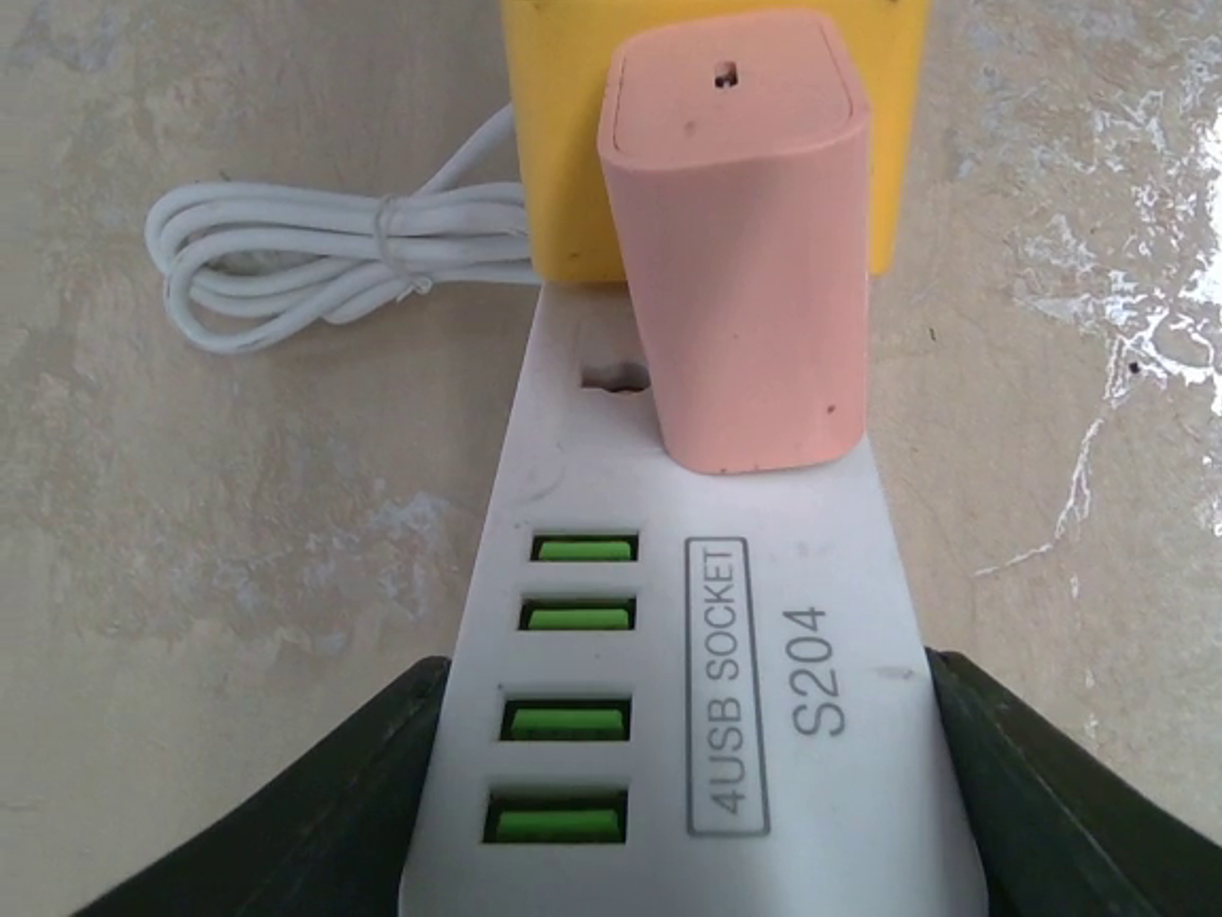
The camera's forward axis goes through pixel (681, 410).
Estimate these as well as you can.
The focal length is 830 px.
**Provide the 3D position vector of the white power strip in the camera's frame, axes x right, y down, z forward, in millimeters.**
4, 26, 83

**Suppose the camera sits at the origin with axes x right, y down, z forward. Where, in millimeters, is the light pink plug?**
5, -27, 80

